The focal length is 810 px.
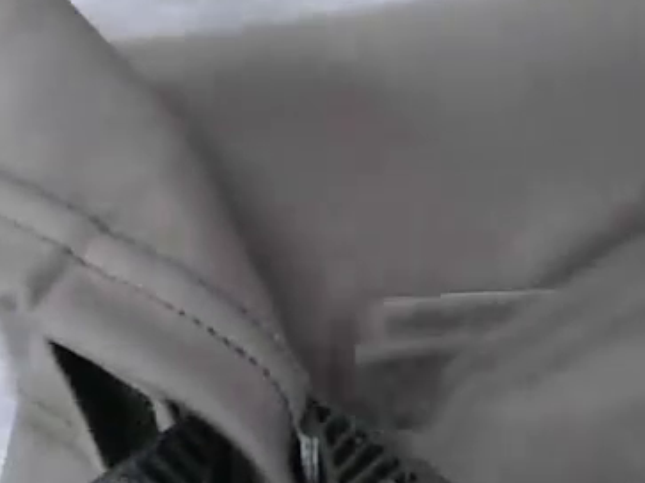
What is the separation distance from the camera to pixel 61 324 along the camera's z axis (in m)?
0.11

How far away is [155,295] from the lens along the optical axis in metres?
0.11

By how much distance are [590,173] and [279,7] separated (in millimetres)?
88

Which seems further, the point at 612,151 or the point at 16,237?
the point at 612,151

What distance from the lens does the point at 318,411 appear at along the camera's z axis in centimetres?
11.5

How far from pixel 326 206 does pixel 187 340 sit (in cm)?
8.7

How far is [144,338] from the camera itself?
112 millimetres

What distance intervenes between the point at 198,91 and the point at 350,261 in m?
0.06

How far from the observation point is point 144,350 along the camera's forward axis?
0.366 feet

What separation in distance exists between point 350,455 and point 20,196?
0.193 feet

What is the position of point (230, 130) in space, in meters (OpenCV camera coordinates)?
(-0.022, -0.027, 0.195)

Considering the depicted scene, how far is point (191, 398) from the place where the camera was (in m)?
0.11

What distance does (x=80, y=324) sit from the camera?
11.1 cm

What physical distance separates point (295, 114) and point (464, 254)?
5.3 centimetres

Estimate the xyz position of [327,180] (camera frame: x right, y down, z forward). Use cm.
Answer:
(0.1, -1.5, 19.5)

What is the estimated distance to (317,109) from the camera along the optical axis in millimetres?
195

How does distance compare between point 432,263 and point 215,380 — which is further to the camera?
point 432,263

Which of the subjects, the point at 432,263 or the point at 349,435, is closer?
the point at 349,435

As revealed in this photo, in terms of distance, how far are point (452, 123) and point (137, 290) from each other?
106 mm

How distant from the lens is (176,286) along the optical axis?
0.377 ft

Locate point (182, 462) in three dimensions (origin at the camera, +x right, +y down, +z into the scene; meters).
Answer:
(-0.018, 0.029, 0.104)
